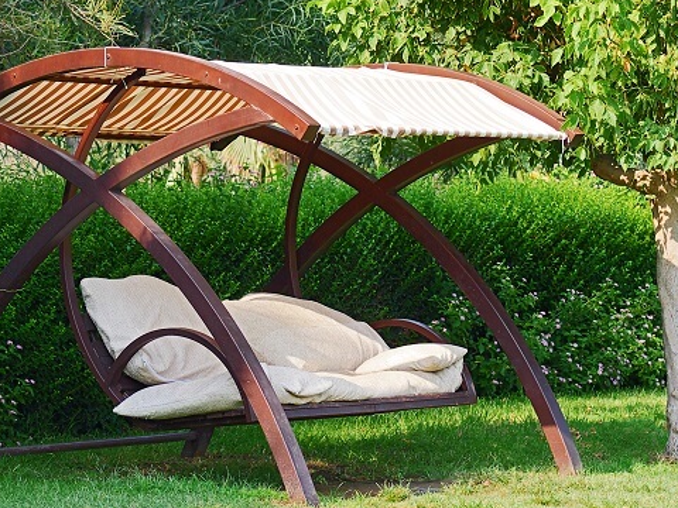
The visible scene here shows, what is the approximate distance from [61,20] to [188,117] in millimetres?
3064

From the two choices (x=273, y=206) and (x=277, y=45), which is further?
(x=277, y=45)

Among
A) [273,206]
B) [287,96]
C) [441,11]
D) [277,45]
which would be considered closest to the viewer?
[287,96]

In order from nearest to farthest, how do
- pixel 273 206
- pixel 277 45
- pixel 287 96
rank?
pixel 287 96 < pixel 273 206 < pixel 277 45

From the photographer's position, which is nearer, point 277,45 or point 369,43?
point 369,43

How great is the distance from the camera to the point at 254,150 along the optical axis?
29571 mm

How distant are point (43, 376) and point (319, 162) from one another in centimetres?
258

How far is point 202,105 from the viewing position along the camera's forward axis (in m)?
16.7

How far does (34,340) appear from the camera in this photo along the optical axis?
17.7m

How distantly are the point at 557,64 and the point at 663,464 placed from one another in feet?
7.59

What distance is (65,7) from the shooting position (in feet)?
65.0

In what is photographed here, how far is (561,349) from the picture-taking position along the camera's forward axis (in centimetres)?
2292

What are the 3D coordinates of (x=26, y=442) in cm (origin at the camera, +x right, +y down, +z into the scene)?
(-194, 117, 1776)

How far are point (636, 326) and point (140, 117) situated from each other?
797 cm

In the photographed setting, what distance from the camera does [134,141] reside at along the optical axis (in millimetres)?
17488

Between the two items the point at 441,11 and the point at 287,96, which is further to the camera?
the point at 441,11

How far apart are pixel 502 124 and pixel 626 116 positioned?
3.15ft

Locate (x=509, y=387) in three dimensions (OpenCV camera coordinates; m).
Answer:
(1.35, 1.06, 22.66)

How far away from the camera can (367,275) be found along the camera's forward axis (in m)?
21.1

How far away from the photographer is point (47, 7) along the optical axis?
19.5 m

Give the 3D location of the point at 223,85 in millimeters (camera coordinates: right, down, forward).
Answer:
(-530, -776, 13133)

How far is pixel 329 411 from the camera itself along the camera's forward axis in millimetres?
13788

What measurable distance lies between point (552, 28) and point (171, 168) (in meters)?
8.95
